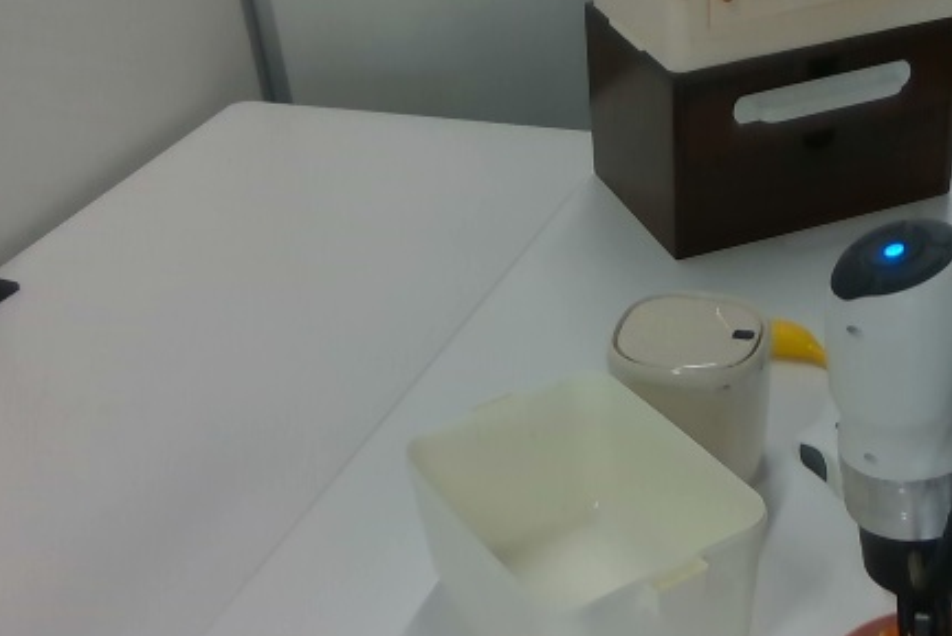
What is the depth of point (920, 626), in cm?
84.7
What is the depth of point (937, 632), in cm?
85.0
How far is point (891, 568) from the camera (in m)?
0.83
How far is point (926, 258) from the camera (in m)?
0.71
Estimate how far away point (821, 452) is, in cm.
84.2
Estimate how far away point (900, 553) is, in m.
0.82
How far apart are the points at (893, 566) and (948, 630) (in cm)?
7.2
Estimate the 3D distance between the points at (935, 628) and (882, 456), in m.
0.14
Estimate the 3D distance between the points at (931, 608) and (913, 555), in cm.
4.2
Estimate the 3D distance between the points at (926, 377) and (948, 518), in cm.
10.5
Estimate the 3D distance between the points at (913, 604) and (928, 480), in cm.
10.6
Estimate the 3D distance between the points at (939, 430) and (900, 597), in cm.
13.7
